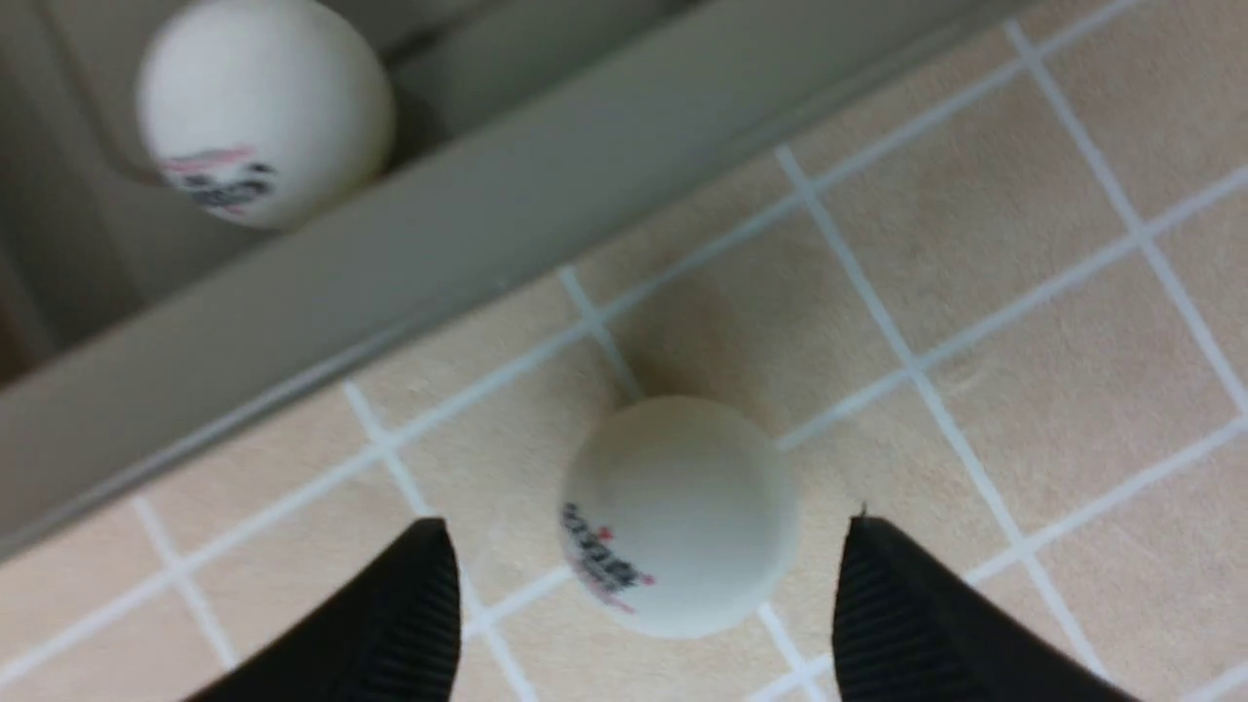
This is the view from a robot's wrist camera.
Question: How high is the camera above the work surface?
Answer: 16.3 cm

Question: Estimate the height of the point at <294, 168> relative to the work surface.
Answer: 3.5 cm

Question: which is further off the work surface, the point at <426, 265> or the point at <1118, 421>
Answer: the point at <426, 265>

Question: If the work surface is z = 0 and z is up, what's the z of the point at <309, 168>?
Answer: 3.4 cm

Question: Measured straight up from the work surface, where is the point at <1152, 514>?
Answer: 0.0 cm

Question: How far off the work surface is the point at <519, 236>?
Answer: 9.1 cm

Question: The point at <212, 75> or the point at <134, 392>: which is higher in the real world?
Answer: the point at <134, 392>

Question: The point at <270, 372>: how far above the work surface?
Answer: 9.1 cm

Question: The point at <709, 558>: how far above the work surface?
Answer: 3.5 cm

